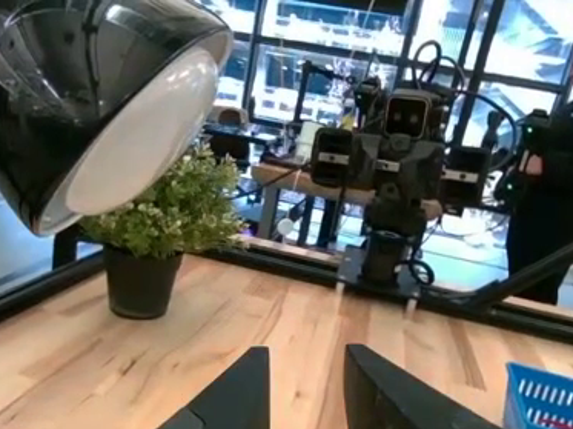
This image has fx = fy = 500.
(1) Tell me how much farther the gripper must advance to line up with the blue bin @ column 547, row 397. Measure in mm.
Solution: 302 mm from the fingertips.
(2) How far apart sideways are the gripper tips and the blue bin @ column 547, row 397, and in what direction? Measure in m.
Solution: That's 0.252 m to the right.
